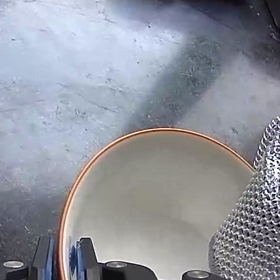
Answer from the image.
Q: What's the distance from my viewpoint to the white bowl near (147,202)? Round it. Tell me briefly.
A: Estimated at 0.17 metres.
Q: Is the spot at pixel (43,162) nearer the camera than the spot at pixel (153,2) is? (yes/no)
A: Yes
Q: I'm checking: the spot at pixel (19,100) further than 0.17 metres from the camera? (yes/no)
A: Yes
